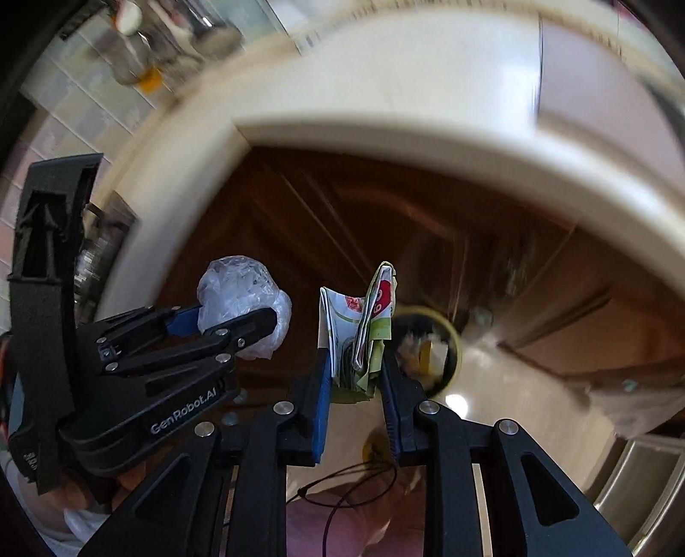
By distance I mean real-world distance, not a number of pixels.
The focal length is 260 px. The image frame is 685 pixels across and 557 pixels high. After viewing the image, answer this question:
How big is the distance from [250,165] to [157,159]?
0.502 feet

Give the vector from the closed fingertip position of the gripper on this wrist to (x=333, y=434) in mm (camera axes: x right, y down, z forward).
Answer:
(-59, 419, 655)

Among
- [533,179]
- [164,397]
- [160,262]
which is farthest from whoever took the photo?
[160,262]

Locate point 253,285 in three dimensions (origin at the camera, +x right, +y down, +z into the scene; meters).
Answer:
(-0.050, -0.005, 0.132)

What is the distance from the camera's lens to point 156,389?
2.65 inches

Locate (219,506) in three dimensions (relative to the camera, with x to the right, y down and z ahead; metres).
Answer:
(-0.034, 0.054, 0.046)

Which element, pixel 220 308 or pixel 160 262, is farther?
pixel 160 262

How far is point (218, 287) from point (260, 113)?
0.21 meters

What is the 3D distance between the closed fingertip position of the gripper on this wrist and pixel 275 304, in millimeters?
52

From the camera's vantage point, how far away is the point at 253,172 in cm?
31.0

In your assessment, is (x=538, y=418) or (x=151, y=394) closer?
(x=151, y=394)

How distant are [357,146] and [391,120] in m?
0.06

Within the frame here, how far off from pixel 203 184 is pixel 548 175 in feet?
1.08

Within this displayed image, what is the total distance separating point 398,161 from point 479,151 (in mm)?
82

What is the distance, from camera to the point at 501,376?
2.287 ft

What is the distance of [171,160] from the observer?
0.803 feet

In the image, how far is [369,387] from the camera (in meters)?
0.10

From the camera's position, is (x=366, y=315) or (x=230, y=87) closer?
(x=366, y=315)

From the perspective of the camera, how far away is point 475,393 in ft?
2.33

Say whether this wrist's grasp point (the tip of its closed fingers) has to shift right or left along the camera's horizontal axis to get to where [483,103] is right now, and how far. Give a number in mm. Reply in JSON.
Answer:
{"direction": "right", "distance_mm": 78}

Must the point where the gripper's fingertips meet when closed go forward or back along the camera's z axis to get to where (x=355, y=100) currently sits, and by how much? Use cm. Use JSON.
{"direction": "forward", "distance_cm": 3.4}

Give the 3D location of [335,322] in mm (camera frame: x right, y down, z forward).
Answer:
(-7, 12, 111)

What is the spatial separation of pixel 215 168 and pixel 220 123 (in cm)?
5.5

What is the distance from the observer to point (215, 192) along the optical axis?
0.911ft

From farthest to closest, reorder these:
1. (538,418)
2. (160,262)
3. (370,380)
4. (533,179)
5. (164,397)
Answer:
1. (538,418)
2. (160,262)
3. (533,179)
4. (370,380)
5. (164,397)

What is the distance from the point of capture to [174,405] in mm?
63

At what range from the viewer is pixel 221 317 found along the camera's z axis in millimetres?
126
